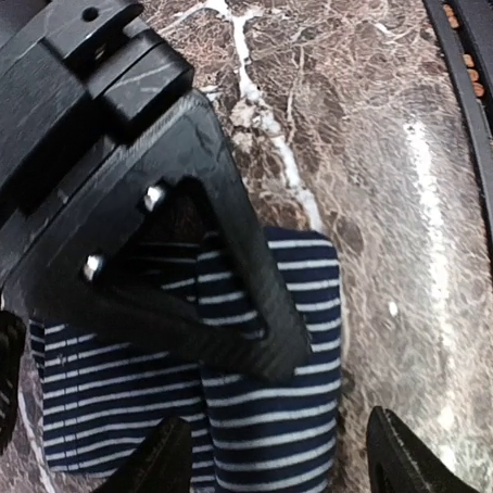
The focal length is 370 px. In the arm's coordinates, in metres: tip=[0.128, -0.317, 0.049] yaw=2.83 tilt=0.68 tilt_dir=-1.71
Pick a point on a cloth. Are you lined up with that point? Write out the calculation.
Cloth: at (264, 438)
Spot straight below the gripper: (283, 423)
Gap right in the image ≈ -0.005 m
Gap up in the image ≈ -0.005 m
Image right, in the arm's axes = (cos(yaw), sin(yaw)) = (cos(2.83), sin(2.83)) = (-0.952, 0.307)
Image up, in the arm's axes = (-sin(yaw), cos(yaw)) = (-0.307, -0.952)
Move = gap right * image right + gap up * image up = -0.005 * (-0.952, 0.307) + (-0.005) * (-0.307, -0.952) = (0.006, 0.003) m
Goal = tip + move = (0.128, -0.317) + (0.006, 0.003) = (0.134, -0.314) m
Length of the move = sqrt(0.006^2 + 0.003^2) = 0.007 m
Lined up (within 0.02 m)? 0.007 < 0.02, so yes
